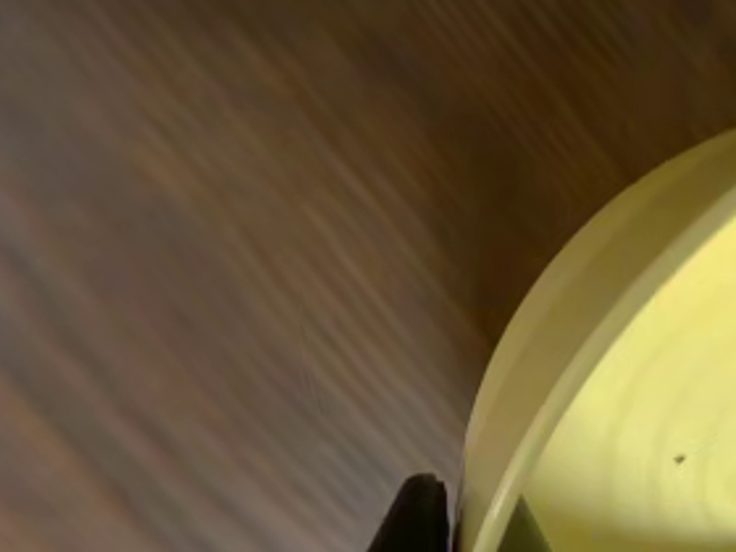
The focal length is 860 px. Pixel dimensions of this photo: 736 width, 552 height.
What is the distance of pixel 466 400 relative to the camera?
13.0 cm

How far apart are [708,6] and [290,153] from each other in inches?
2.51

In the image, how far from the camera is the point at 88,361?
13.1cm

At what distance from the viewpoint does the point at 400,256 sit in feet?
0.412

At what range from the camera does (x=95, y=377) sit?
0.131 meters

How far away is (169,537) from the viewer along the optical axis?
13.6 cm

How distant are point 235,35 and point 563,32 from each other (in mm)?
46

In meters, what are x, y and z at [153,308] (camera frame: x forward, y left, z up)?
(0.129, 0.030, -0.004)

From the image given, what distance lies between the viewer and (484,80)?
0.392 ft

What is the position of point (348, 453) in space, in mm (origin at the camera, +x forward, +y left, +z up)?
(133, 3, -27)

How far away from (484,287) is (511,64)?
1.29 inches

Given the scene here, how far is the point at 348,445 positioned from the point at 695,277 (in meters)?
0.057

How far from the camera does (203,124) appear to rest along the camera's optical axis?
0.401 feet

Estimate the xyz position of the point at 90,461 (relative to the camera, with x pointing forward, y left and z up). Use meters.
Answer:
(0.134, 0.041, -0.027)

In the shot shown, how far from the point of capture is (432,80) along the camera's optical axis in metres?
0.120

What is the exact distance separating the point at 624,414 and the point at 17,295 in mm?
90

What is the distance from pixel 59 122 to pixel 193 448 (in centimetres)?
5.1

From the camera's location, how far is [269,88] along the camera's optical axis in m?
0.121
